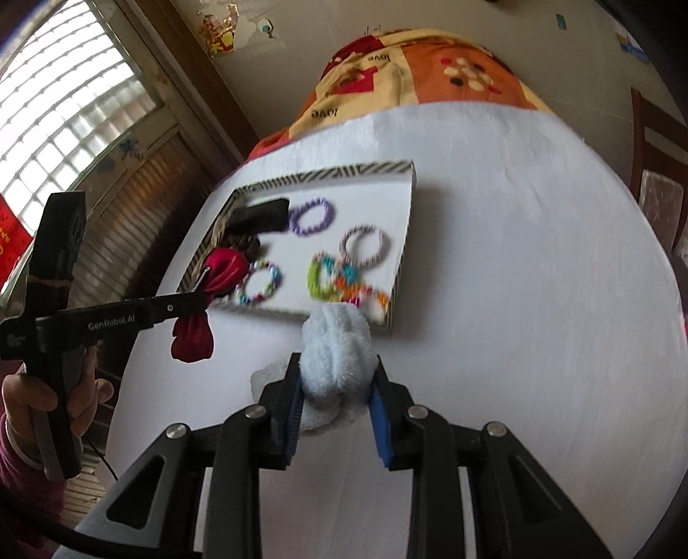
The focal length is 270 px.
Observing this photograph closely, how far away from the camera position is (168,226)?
58.2cm

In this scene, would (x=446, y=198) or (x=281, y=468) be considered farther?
(x=446, y=198)

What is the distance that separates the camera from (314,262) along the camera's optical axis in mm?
320

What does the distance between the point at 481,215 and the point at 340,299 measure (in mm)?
204

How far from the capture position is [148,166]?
0.492 m

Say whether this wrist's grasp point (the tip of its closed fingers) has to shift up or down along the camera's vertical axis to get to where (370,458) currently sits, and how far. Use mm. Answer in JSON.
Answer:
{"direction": "down", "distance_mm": 103}

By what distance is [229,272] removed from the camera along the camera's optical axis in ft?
0.695

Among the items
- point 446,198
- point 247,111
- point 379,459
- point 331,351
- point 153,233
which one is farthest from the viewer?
point 247,111

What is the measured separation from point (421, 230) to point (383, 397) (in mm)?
256

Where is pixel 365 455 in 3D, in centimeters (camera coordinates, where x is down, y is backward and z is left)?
(13.7, -19.3, -2.8)

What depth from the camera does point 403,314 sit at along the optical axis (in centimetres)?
25.2

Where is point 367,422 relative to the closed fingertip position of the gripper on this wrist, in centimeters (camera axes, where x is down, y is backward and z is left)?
(7.6, -8.0, -3.0)

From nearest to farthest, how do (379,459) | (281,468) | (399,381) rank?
(281,468) < (379,459) < (399,381)

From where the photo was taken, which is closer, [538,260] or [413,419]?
[413,419]

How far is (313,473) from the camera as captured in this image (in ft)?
0.650

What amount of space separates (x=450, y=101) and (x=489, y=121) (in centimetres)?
7.5

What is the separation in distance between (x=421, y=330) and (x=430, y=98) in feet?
1.311

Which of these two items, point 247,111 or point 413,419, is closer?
point 413,419

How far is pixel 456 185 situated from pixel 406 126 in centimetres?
13.8

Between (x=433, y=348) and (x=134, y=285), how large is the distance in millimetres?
634

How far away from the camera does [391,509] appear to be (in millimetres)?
158

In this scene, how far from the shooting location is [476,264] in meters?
0.249

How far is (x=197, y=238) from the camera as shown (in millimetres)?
496

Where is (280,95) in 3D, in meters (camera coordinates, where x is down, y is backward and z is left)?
(-0.620, -0.638, 0.161)

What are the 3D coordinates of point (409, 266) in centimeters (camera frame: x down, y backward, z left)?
(-3.0, -27.8, -8.4)

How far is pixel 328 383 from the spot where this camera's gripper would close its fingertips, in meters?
0.030

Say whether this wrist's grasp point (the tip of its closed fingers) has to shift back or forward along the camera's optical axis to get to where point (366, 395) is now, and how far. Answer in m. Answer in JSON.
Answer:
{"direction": "back", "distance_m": 0.026}
